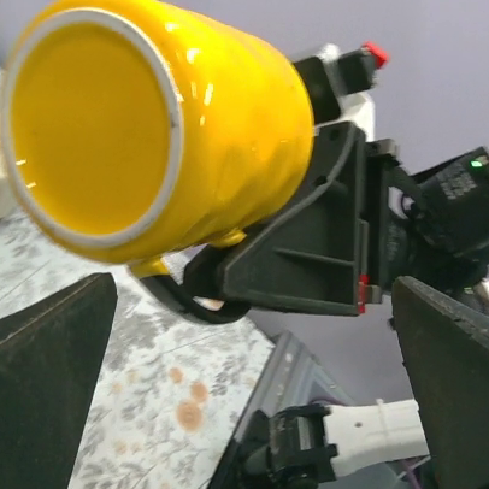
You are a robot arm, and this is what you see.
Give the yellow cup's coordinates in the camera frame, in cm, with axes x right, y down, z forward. [-2.6, -2.7, 12.5]
